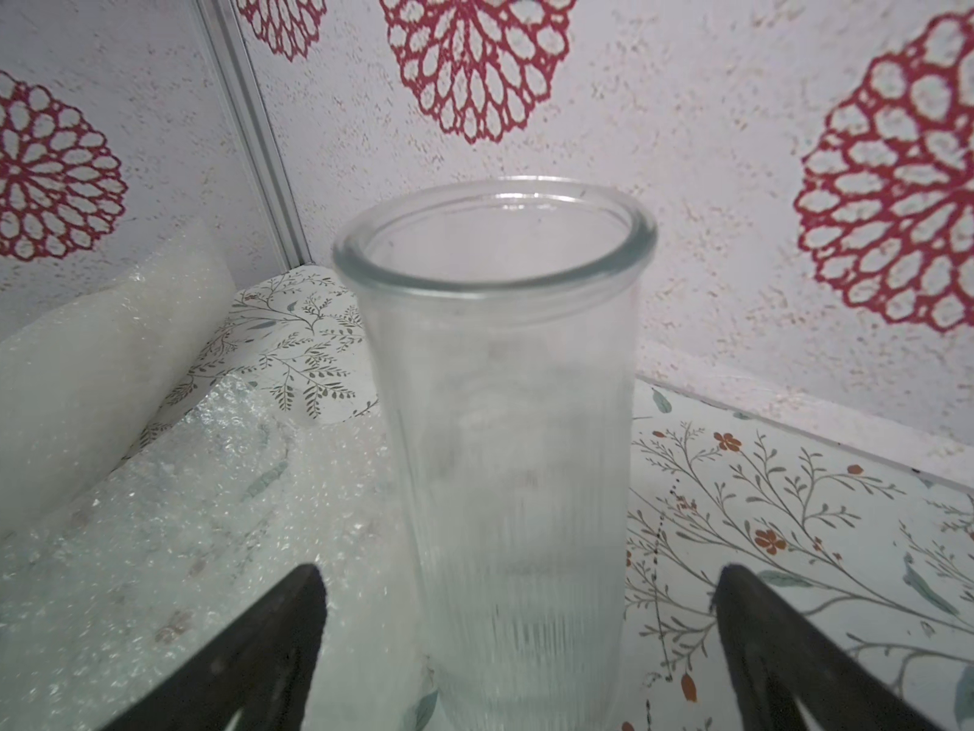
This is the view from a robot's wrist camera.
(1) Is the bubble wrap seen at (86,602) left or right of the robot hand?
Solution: left
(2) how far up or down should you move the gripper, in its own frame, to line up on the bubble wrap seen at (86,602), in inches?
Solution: down 5.2 inches
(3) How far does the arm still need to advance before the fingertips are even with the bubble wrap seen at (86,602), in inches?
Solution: 3.3 inches
